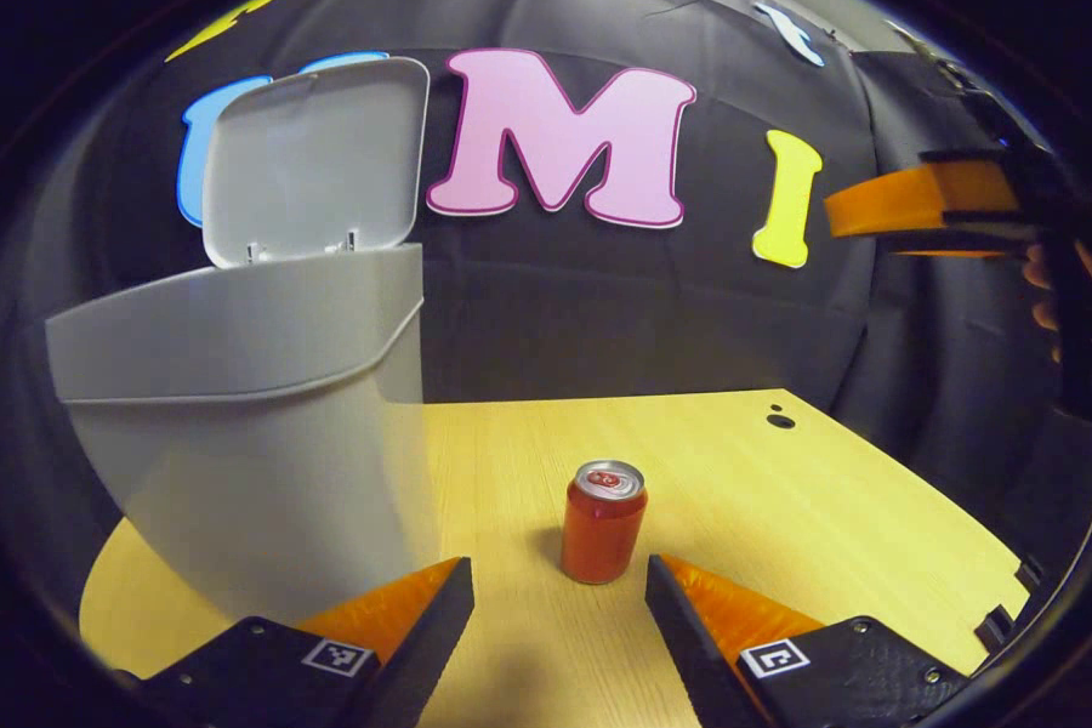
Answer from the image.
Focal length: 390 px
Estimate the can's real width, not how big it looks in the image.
0.060 m or so.
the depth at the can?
0.276 m.
